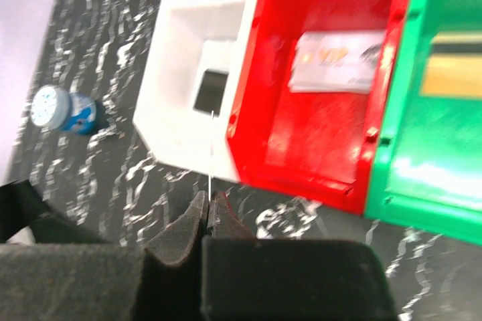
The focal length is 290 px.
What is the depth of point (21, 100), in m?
0.610
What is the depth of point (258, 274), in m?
0.031
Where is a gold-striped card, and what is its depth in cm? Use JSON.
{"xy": [463, 74], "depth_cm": 23.7}
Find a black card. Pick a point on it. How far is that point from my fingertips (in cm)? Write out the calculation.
Where the fingertips would meet: pixel (210, 197), depth ≈ 14.9 cm
Black card: pixel (211, 91), depth ≈ 36.4 cm
Forward = object depth - fingertip depth = 36.4 - 14.9 = 21.5 cm
Right of the fingertips ≈ -1.0 cm
Down from the fingertips ≈ -10.8 cm
Distance = √(forward² + right² + down²) = √(21.5² + (-1.0)² + (-10.8)²) = 24.1 cm
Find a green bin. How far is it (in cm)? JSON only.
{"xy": [442, 180], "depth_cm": 23.9}
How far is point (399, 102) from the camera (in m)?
0.192
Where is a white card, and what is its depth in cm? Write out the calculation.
Location: (336, 62)
Edge pixels: (335, 92), (336, 31)
Size in pixels = √((336 - 335)² + (92 - 31)²) = 61 px
Actual size ≈ 6.1 cm
Distance from the camera = focal length × actual size / size in pixels = 290 × 6.1 / 61 = 29.0 cm
